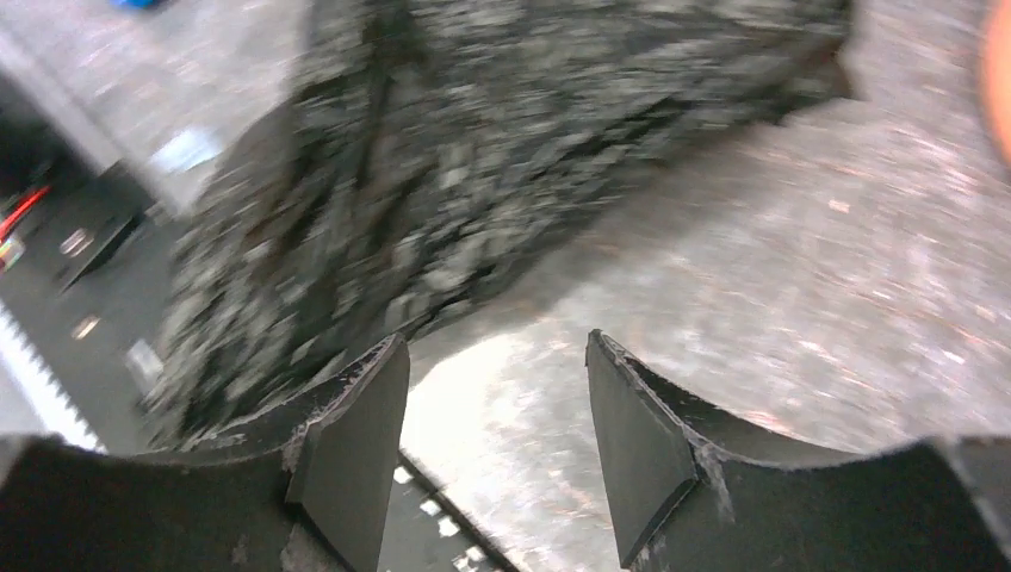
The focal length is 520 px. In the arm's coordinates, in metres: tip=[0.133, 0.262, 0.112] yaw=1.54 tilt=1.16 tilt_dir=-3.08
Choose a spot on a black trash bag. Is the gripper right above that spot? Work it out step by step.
Black trash bag: pixel (469, 118)
Going straight down, the gripper lands at: (545, 378)
Error right in the image ~ -0.024 m
Error up in the image ~ 0.111 m
Image right, in the arm's axes = (cos(yaw), sin(yaw)) = (cos(1.54), sin(1.54)) = (0.031, 1.000)
Image up, in the arm's axes = (-sin(yaw), cos(yaw)) = (-1.000, 0.031)
Move = error right * image right + error up * image up = -0.024 * (0.031, 1.000) + 0.111 * (-1.000, 0.031) = (-0.112, -0.021) m
Target = tip + move = (0.133, 0.262) + (-0.112, -0.021) = (0.021, 0.241) m
Distance to move = sqrt((-0.112)**2 + (-0.021)**2) = 0.114 m
Lined up (within 0.02 m)? 0.114 >= 0.02, so no
